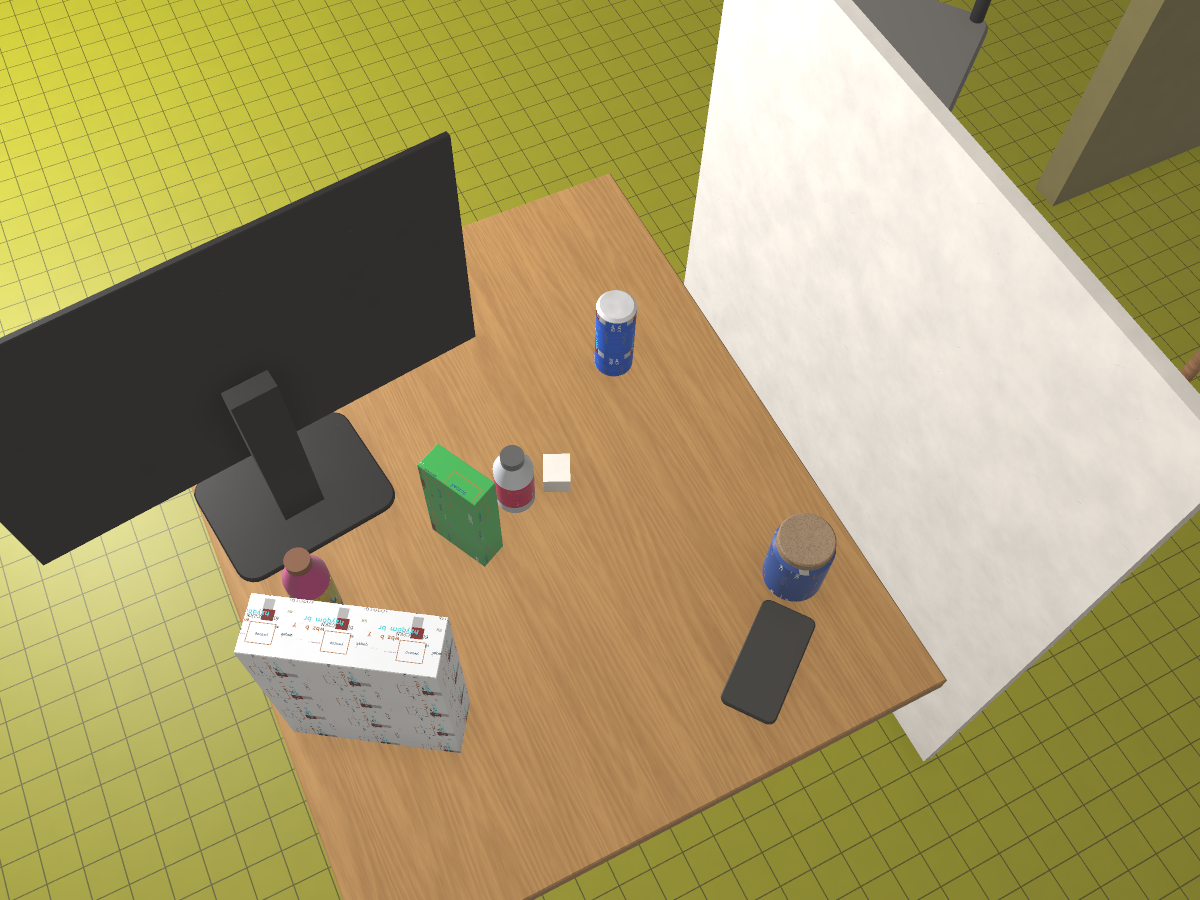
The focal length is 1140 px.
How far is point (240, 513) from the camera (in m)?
1.456
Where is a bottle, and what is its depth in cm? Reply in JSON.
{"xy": [514, 479], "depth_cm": 140.6}
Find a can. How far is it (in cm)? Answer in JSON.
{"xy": [615, 332], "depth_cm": 148.6}
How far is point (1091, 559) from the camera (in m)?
1.317
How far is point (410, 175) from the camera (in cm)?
114.7
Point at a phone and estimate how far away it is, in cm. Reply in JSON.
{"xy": [768, 662], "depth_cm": 137.7}
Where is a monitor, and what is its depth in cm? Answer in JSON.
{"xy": [239, 371], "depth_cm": 122.0}
